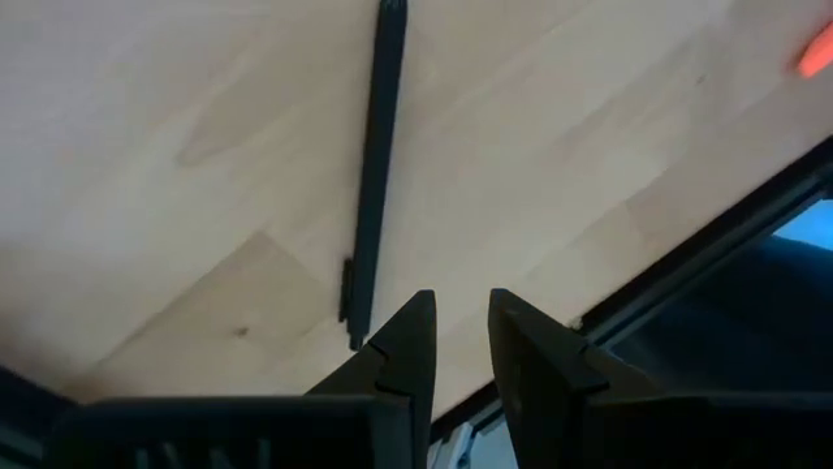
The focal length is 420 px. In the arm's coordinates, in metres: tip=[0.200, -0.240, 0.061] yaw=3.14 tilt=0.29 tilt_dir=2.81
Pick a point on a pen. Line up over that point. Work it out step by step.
Pen: pixel (372, 170)
Where the gripper would land: (396, 211)
Error right in the image ≈ -0.010 m
Error up in the image ≈ 0.019 m
Image right, in the arm's axes = (cos(yaw), sin(yaw)) = (cos(3.14), sin(3.14)) = (-1.000, 0.002)
Image up, in the arm's axes = (-sin(yaw), cos(yaw)) = (-0.002, -1.000)
Move = error right × image right + error up × image up = -0.010 × (-1.000, 0.002) + 0.019 × (-0.002, -1.000) = (0.010, -0.019) m
New position = tip + move = (0.200, -0.240) + (0.010, -0.019) = (0.210, -0.259) m
Distance to move = √(0.010² + (-0.019)²) = 0.021 m
Lined up before moving (within 0.02 m)? 0.021 ≥ 0.02, so no
